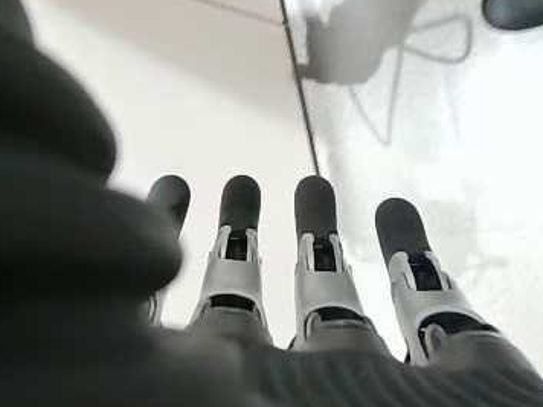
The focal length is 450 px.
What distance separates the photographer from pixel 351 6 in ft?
1.928

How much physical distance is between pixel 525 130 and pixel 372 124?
17.2 centimetres

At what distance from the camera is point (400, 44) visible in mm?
579

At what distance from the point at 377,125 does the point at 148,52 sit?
1.262ft

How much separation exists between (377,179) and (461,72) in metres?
0.163

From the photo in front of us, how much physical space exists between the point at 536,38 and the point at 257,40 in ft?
1.074

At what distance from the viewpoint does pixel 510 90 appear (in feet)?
1.809

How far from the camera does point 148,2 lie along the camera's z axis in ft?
0.965

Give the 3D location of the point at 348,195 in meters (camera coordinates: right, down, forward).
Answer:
(0.107, -0.011, 0.634)

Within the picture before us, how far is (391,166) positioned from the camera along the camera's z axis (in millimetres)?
608

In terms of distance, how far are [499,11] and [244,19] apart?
0.292 meters

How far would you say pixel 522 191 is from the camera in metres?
0.566

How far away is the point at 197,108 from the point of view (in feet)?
1.100

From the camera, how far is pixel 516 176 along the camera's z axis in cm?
56.5

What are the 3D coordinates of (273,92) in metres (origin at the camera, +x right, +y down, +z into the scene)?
(0.003, -0.118, 0.473)

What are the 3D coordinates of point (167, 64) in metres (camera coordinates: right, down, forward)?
(-0.072, -0.097, 0.306)

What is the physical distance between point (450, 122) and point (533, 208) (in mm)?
138

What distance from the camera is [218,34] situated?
0.381 metres
